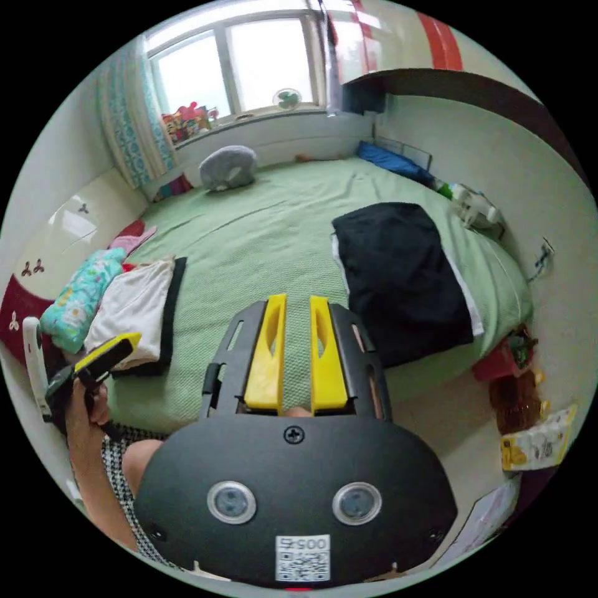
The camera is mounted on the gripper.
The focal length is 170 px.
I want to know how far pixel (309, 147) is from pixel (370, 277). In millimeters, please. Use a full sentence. The estimated distance from pixel (370, 277) to pixel (309, 147) is 1656 mm.
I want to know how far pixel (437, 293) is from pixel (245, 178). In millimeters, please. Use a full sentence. The estimated distance from pixel (245, 178) to pixel (437, 293) is 1348 mm.
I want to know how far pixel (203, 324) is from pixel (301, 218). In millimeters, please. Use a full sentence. The estimated distance from pixel (301, 218) to pixel (203, 324) is 528 mm.
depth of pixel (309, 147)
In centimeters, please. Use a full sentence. From the viewpoint of this photo, pixel (309, 147) is 125.3 cm away.
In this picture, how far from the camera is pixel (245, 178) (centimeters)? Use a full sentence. Relative to the camera, pixel (245, 178) sits at a depth of 105.0 cm.
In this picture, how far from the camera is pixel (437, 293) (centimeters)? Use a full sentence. Relative to the camera, pixel (437, 293) sits at a depth of 32.2 cm.
